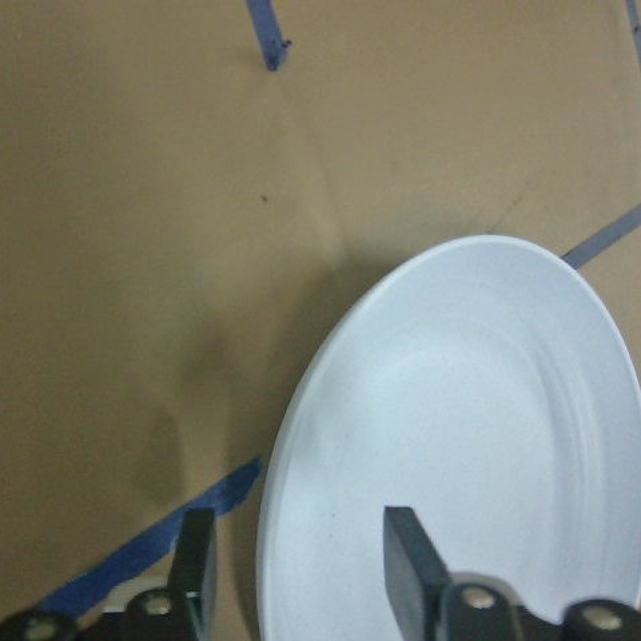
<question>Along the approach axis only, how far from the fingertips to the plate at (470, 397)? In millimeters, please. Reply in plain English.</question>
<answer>The along-axis distance from the fingertips to the plate works out to 86 mm.</answer>
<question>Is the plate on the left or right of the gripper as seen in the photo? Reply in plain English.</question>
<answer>For alignment with the plate, the direction of travel is right.</answer>
